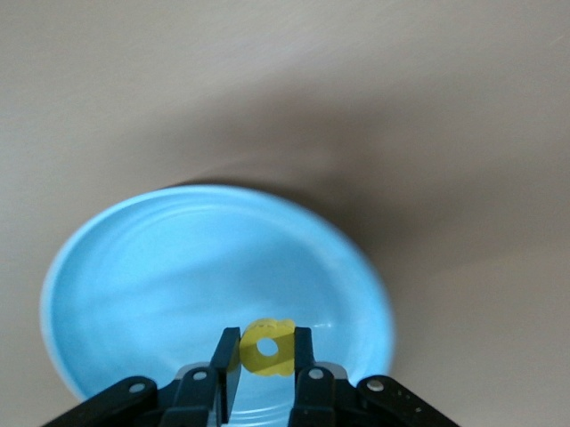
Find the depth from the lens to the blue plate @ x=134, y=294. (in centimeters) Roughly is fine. 20 cm
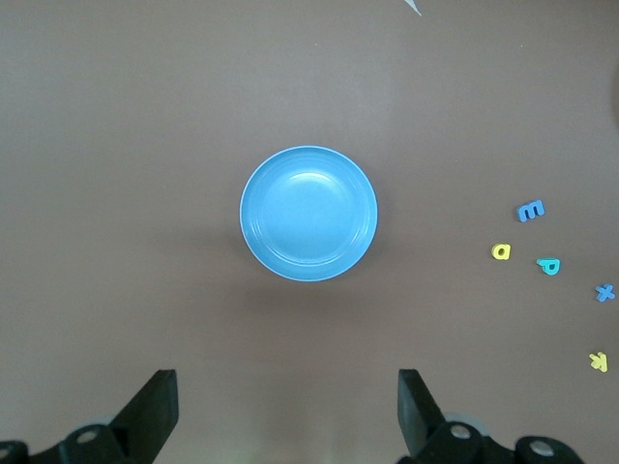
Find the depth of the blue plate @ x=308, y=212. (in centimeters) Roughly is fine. 55 cm
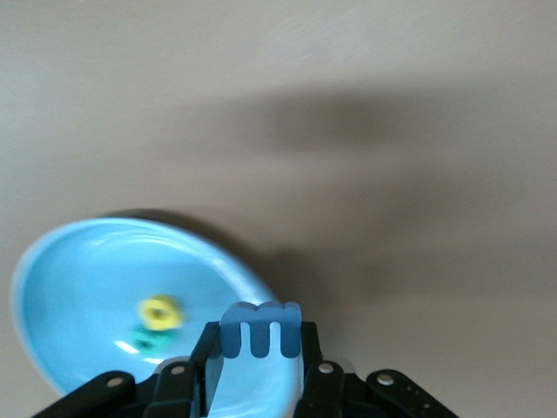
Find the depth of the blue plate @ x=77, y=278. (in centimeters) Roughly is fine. 23 cm
